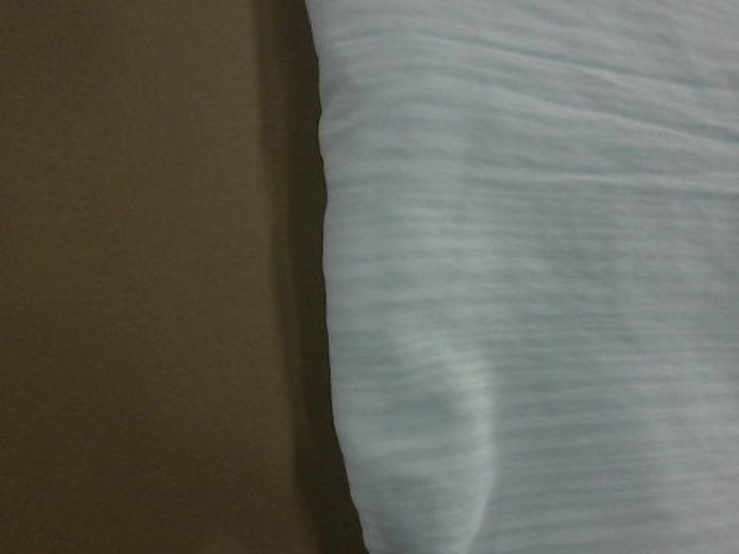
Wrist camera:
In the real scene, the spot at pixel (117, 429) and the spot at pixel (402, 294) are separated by 70 mm, point to point.
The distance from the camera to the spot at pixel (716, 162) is 195 mm.
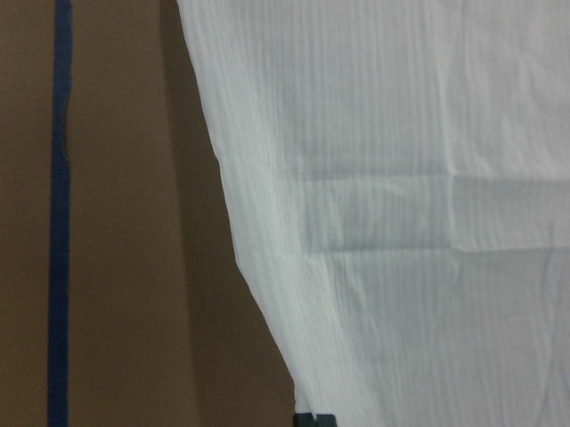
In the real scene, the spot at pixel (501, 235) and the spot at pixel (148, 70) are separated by 218 mm, point to point.
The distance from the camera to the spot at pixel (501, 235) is 234 mm.
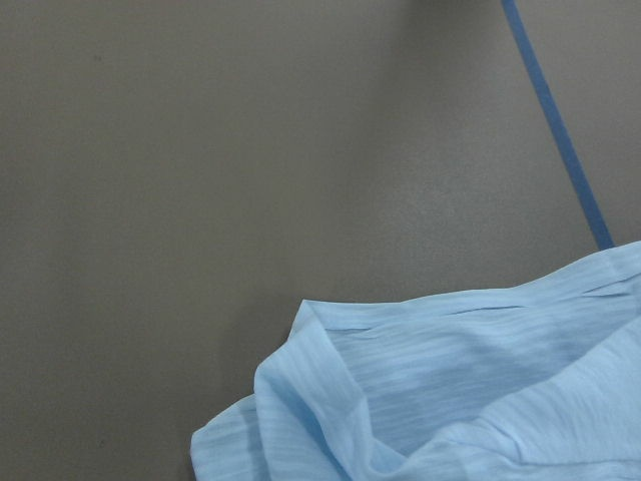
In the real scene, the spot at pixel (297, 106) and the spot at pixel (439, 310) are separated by 146 mm, point to point.
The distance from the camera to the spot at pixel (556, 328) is 236 mm.
